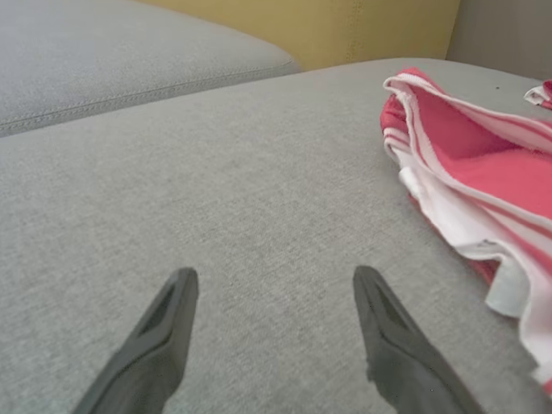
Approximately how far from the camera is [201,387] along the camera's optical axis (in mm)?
116

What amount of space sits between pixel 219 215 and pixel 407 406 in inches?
5.15

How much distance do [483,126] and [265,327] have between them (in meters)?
0.158

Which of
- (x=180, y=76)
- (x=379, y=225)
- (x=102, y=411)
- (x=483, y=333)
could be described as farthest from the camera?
(x=180, y=76)

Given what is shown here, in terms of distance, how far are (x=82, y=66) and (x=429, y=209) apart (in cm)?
50.3

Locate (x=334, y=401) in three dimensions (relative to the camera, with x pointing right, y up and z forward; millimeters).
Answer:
(18, -60, 116)

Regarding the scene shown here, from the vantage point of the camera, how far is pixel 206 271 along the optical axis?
15.5 centimetres

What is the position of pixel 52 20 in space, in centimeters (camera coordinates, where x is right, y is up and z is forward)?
(-41.6, 34.8, 75.8)

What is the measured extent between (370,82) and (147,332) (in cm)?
37.1

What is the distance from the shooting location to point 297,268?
0.160m

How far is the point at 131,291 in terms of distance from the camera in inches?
5.71

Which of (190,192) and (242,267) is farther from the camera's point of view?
(190,192)

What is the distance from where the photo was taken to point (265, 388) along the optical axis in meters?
0.117

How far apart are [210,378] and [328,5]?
66.0 cm

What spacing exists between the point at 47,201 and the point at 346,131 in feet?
0.627

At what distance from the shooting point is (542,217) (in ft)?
0.463

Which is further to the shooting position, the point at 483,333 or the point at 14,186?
the point at 14,186

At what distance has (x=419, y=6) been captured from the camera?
2.326 feet

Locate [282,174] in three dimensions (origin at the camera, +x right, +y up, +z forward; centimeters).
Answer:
(0.4, 1.8, 22.2)

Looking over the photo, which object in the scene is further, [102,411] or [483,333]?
[483,333]

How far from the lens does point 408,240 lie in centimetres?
18.1

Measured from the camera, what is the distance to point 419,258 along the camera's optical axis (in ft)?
0.562

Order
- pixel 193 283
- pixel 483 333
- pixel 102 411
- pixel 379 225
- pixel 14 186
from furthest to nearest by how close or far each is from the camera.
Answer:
pixel 14 186 > pixel 379 225 > pixel 483 333 > pixel 193 283 > pixel 102 411
